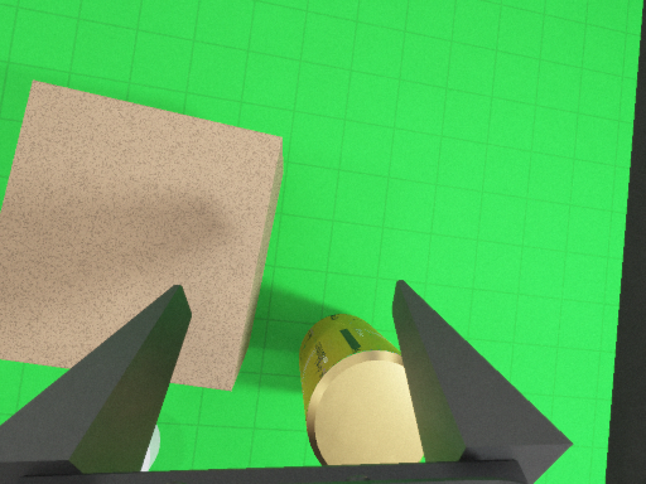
Camera distance of the can at (356, 395)? Answer in a sentence.
The picture puts the can at (356, 395) at a depth of 16.8 cm.
Of point (120, 121) and point (584, 332), which sits deeper in the scene? Answer in a sentence.
Comparing how far point (120, 121) and point (584, 332) are from the camera, the farther is point (584, 332).
i need the depth for point (256, 25)
Answer in a sentence.
Point (256, 25) appears at a camera distance of 27.8 cm.
how far is point (327, 293) from the box at (133, 230) in real life
Answer in a sentence.
The direct distance between the box at (133, 230) and point (327, 293) works out to 15.8 cm.
Range to the box at (133, 230)? Answer in a sentence.
The estimated depth of the box at (133, 230) from the camera is 18.0 cm.
